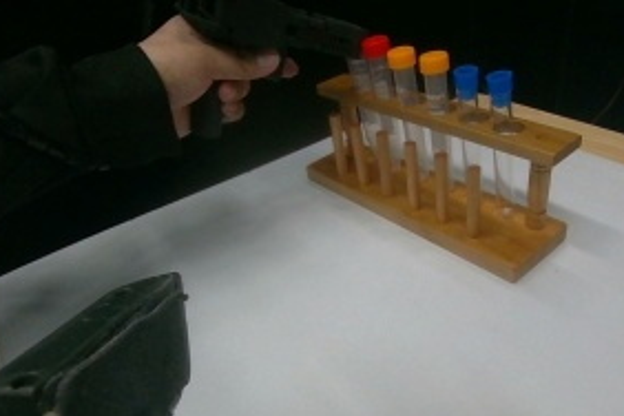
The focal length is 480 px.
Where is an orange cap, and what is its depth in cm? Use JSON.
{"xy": [432, 60], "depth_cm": 34.2}
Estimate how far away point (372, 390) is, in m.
0.28
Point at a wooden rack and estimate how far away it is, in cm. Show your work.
Position in the image: (501, 237)
Edge pixels: (422, 236), (455, 103)
Apparent size = sqrt((455 - 422)^2 + (236 - 103)^2) = 137 px
Actual size: about 10.5 cm
Depth = focal length * actual size / apparent size = 480 * 10.5 / 137 = 36.8 cm
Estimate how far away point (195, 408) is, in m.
0.28
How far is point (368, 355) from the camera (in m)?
0.30
